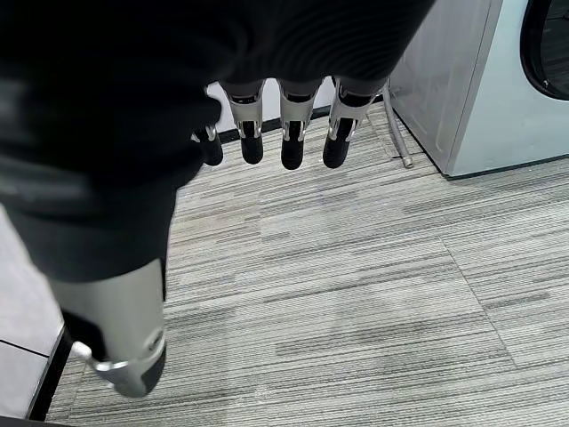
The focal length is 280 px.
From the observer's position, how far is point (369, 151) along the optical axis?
93.1 centimetres

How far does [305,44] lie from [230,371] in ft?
2.143

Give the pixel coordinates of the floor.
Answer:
[356,294]

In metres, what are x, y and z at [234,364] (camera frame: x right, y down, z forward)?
(-0.081, 0.302, 0.621)

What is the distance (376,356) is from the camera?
1.804ft

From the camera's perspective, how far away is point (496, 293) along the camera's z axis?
0.562m

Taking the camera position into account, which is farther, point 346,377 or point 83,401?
point 83,401

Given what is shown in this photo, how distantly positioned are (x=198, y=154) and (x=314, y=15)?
1.86 inches

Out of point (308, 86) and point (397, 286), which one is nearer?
point (308, 86)

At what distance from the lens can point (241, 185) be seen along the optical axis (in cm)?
100.9

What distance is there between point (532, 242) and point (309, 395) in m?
0.572

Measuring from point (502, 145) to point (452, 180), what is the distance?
0.131 metres

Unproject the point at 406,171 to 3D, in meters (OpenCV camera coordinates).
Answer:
(0.400, -0.165, 0.833)

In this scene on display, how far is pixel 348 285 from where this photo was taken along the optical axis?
2.162ft

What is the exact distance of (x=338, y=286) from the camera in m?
0.663

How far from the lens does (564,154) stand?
27.76 inches

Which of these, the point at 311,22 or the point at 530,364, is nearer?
the point at 311,22

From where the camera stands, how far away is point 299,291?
684 mm
